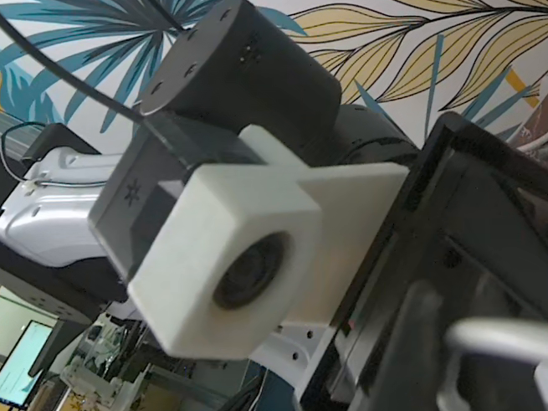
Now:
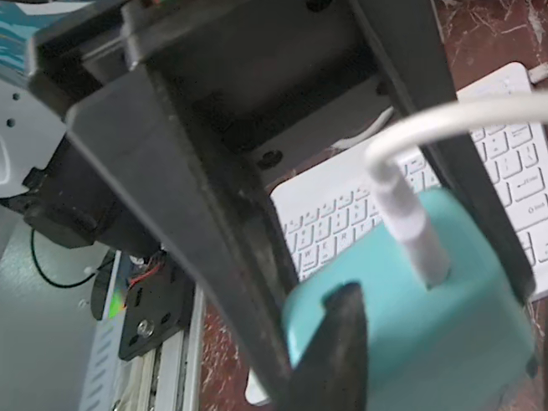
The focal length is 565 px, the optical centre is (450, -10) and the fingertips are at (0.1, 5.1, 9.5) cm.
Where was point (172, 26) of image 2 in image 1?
[365, 343]
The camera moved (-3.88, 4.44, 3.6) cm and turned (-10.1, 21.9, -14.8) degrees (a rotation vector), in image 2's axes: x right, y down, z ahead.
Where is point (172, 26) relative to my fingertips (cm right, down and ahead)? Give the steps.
Match in image 1: (365, 343)
Lens distortion: small, but non-square pixels can throw off triangulation
Depth: about 13.1 cm
Right of the camera = (x - centre x) * depth / focal length = (172 - 450) * 13.1 / 565 = -6.4 cm
Down from the camera = (y - centre y) * depth / focal length = (26 - (-10)) * 13.1 / 565 = 0.8 cm
Offset = (right, down, depth) - fingertips = (-6.4, 0.8, 13.1) - (0.1, 5.1, 9.5) = (-6.5, -4.3, 3.6) cm
Between the fingers? no
